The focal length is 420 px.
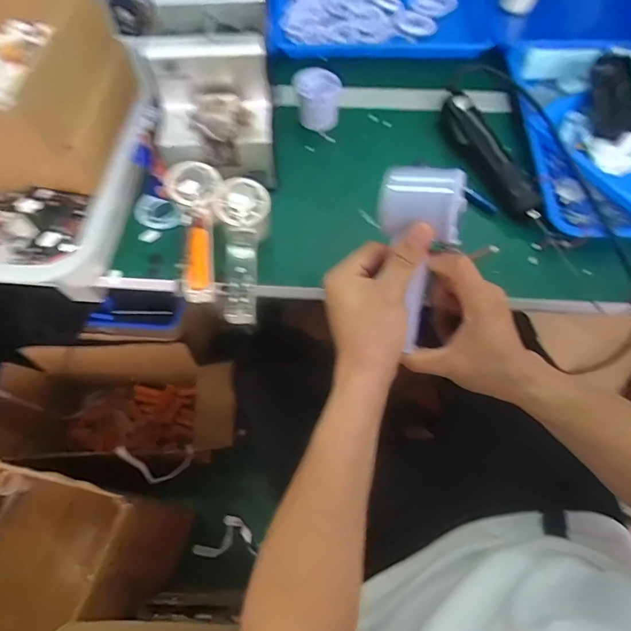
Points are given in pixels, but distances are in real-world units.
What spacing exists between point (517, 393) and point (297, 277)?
0.354 m

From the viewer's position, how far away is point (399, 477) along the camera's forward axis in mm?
622

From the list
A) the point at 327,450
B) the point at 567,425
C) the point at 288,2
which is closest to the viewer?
the point at 327,450

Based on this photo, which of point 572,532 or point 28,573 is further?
point 28,573

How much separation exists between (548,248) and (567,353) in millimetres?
371

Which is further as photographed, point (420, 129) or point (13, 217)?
point (420, 129)

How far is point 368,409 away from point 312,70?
0.451m

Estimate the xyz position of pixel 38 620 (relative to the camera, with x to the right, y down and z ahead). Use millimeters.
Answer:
(-617, 681, 933)

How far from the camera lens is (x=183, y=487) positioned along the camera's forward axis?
1014 millimetres

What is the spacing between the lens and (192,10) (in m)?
0.465

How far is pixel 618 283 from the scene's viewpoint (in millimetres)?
446

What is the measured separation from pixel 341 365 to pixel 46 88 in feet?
1.182

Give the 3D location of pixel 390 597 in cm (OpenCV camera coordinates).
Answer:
(8.0, 30.2, 44.8)

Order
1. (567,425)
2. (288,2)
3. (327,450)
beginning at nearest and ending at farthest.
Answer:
(327,450) → (567,425) → (288,2)

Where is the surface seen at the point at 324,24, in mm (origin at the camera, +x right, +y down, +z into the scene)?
(14, -463, 667)

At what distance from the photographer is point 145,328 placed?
3.149 ft

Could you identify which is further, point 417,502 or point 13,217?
point 417,502

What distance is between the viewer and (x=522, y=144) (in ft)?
1.731

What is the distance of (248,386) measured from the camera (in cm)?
66.0

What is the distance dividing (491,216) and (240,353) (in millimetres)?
398

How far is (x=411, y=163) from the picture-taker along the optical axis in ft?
1.765

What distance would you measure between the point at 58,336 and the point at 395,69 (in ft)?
2.644

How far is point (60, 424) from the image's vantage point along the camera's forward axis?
1050mm
